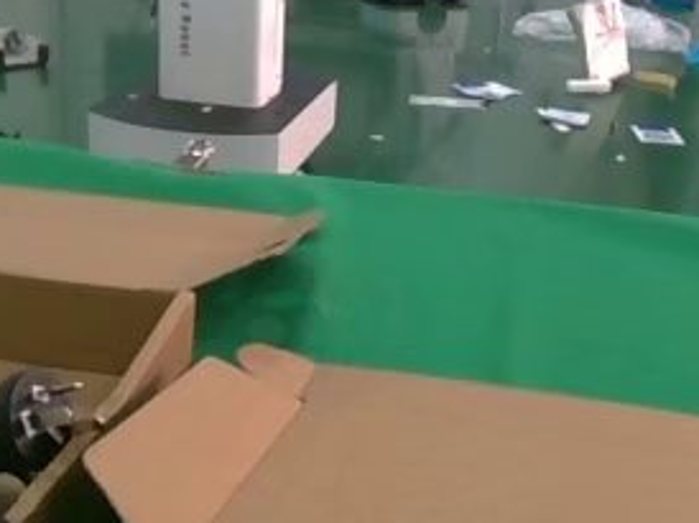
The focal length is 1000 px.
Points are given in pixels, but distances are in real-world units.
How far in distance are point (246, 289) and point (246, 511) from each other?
25.9 centimetres

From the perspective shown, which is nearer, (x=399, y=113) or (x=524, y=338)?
(x=524, y=338)

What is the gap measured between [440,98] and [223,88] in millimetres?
1417

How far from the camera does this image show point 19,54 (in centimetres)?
407.3

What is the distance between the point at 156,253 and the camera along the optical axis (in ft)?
1.922

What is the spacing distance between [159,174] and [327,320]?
0.261m

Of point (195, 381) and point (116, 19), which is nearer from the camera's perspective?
point (195, 381)

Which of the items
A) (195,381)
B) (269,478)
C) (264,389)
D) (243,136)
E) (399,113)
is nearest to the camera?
(269,478)

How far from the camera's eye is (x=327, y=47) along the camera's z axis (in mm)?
4506

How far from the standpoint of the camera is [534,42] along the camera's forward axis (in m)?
4.848

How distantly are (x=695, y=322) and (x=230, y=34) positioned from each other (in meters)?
2.113

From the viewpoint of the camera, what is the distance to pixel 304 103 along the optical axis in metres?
2.717

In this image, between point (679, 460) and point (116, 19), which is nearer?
point (679, 460)

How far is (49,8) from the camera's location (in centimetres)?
503.5

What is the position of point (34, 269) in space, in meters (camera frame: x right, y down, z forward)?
(-0.162, 0.003, 0.526)

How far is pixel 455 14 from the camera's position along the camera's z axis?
531.8 cm

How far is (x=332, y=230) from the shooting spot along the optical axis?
70.6cm

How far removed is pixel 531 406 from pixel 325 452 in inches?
4.83

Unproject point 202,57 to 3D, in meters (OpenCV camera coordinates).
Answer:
(-0.380, -0.534, 2.594)

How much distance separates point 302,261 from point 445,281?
0.309 ft

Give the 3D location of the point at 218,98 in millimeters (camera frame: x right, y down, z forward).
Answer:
(-345, -434, 2639)

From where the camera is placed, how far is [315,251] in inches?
26.46

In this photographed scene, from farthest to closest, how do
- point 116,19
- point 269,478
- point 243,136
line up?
1. point 116,19
2. point 243,136
3. point 269,478
